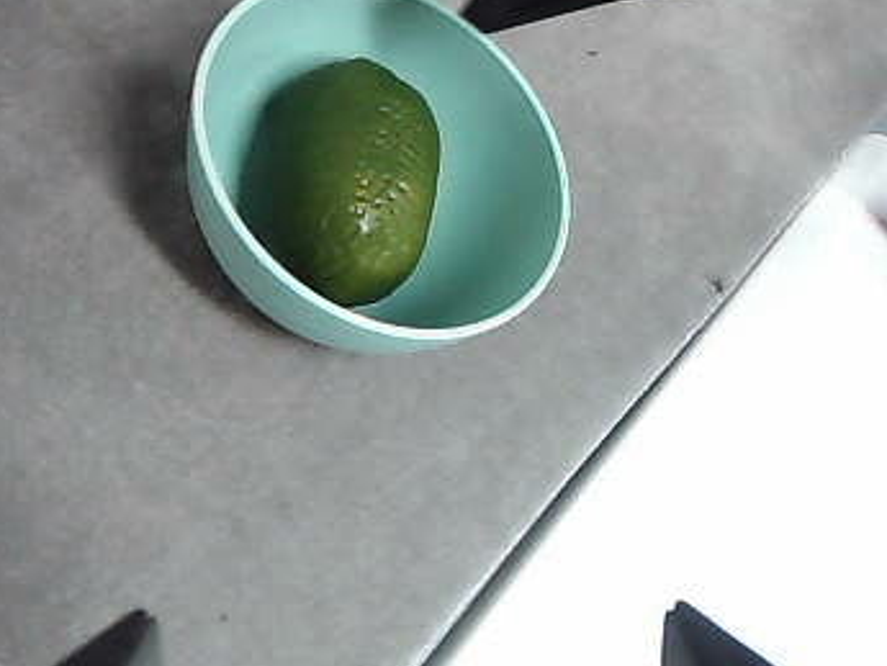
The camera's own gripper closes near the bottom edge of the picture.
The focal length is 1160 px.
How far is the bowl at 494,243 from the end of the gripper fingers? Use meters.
0.26
